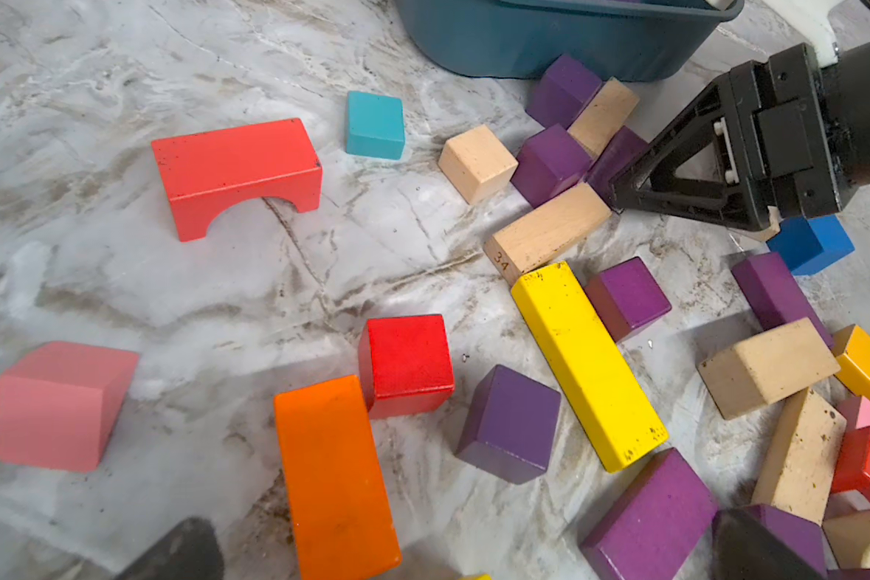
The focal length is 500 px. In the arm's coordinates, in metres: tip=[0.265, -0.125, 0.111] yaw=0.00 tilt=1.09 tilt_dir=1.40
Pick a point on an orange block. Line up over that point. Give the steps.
Orange block: pixel (337, 489)
Where the gripper would land: (400, 560)
Error right in the picture ≈ -0.021 m
Error up in the picture ≈ 0.017 m
Picture right, in the arm's axes = (cos(yaw), sin(yaw)) = (cos(0.00), sin(0.00)) = (1.000, 0.000)
Picture up, in the arm's axes = (-sin(yaw), cos(yaw)) = (0.000, 1.000)
Move = error right × picture right + error up × picture up = -0.021 × (1.000, 0.000) + 0.017 × (0.000, 1.000) = (-0.021, 0.017) m
New position = tip + move = (0.265, -0.125) + (-0.021, 0.017) = (0.244, -0.108) m
Distance to move = √((-0.021)² + 0.017²) = 0.027 m
Already lined up (within 0.02 m)? 0.027 ≥ 0.02, so no
